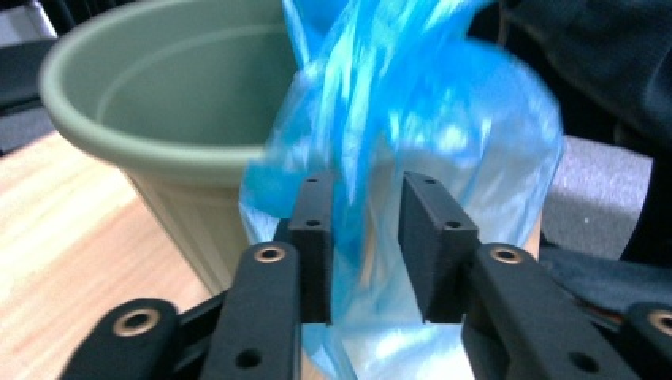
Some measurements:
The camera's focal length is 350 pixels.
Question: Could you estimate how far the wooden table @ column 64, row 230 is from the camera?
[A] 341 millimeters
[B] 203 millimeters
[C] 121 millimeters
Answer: A

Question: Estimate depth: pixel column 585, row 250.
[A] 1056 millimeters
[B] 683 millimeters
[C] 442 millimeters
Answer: A

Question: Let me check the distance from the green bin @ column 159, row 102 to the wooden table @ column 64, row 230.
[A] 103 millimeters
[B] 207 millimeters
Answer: B

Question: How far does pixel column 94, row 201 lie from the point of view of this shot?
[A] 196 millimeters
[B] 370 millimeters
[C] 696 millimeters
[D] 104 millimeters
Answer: B

